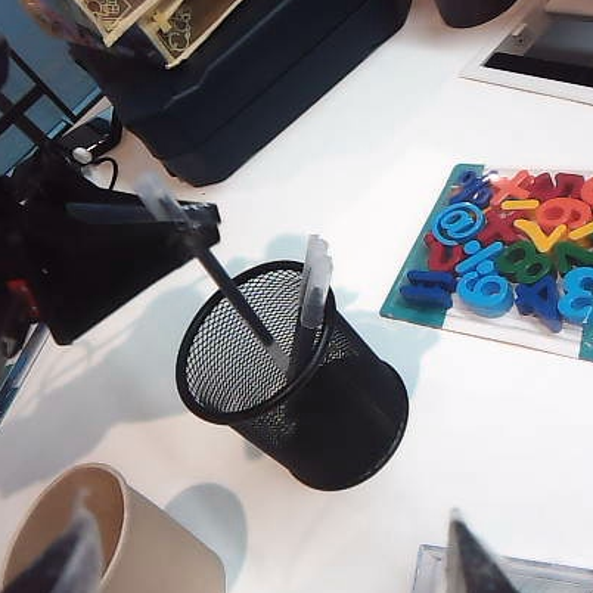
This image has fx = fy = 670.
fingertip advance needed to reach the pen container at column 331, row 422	6.9 inches
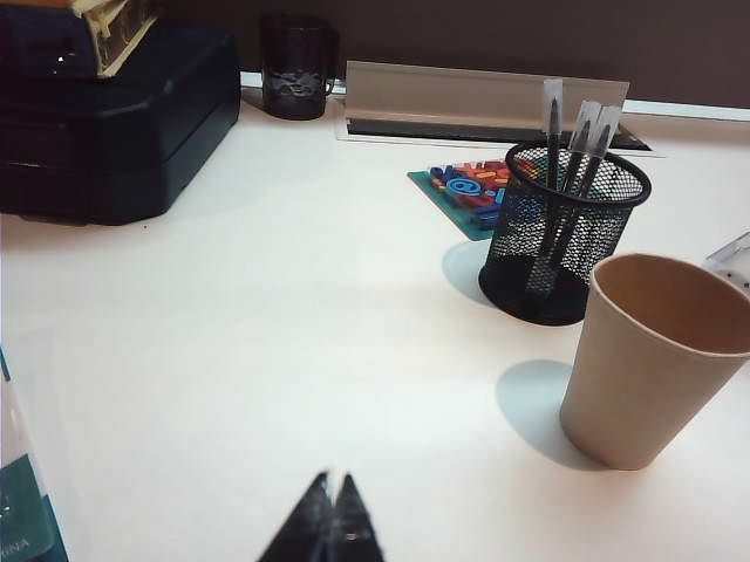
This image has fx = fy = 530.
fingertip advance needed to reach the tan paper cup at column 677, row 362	4.4 inches
